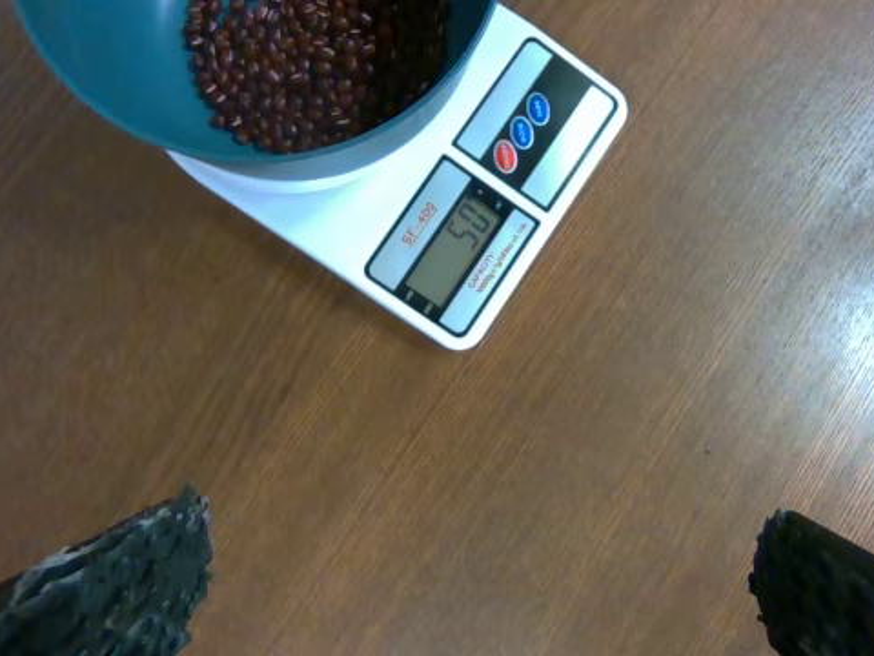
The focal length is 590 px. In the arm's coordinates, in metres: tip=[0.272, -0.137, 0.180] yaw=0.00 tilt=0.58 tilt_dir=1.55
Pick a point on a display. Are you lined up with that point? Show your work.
Display: at (474, 221)
Spot straight below the gripper: (483, 449)
Error right in the picture ~ -0.006 m
Error up in the picture ~ 0.107 m
Picture right, in the arm's axes = (cos(yaw), sin(yaw)) = (cos(0.00), sin(0.00)) = (1.000, 0.000)
Picture up, in the arm's axes = (-sin(yaw), cos(yaw)) = (0.000, 1.000)
Move = error right * picture right + error up * picture up = -0.006 * (1.000, 0.000) + 0.107 * (0.000, 1.000) = (-0.006, 0.107) m
Target = tip + move = (0.272, -0.137) + (-0.006, 0.107) = (0.266, -0.030) m
Distance to move = sqrt((-0.006)**2 + 0.107**2) = 0.107 m
Lined up (within 0.02 m)? 0.107 >= 0.02, so no
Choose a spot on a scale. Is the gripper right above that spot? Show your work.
Scale: at (428, 230)
Spot straight below the gripper: (483, 449)
Error right in the picture ~ -0.027 m
Error up in the picture ~ 0.102 m
Picture right, in the arm's axes = (cos(yaw), sin(yaw)) = (cos(0.00), sin(0.00)) = (1.000, 0.000)
Picture up, in the arm's axes = (-sin(yaw), cos(yaw)) = (0.000, 1.000)
Move = error right * picture right + error up * picture up = -0.027 * (1.000, 0.000) + 0.102 * (0.000, 1.000) = (-0.027, 0.102) m
Target = tip + move = (0.272, -0.137) + (-0.027, 0.102) = (0.245, -0.035) m
Distance to move = sqrt((-0.027)**2 + 0.102**2) = 0.106 m
Lined up (within 0.02 m)? 0.106 >= 0.02, so no
